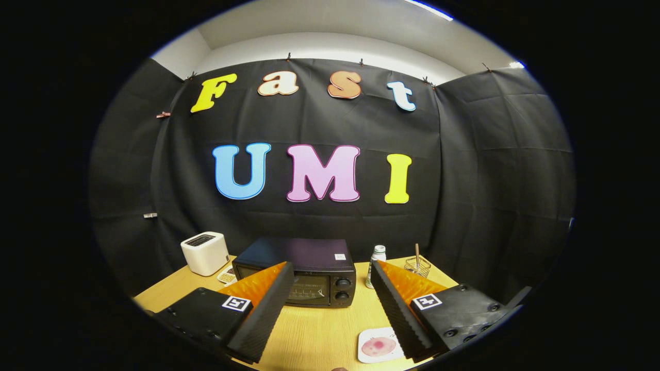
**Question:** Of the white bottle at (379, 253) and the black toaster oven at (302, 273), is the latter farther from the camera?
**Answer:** no

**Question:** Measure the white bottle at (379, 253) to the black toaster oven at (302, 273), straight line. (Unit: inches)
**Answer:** 10.8 in or so.

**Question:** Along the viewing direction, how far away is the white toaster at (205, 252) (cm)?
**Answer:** Around 46.2 cm.

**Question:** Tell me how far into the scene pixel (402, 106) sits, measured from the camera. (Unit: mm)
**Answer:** Close to 943 mm.

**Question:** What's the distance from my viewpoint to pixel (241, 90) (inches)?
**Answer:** 28.9 in or so.

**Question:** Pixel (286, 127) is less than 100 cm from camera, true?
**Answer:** yes

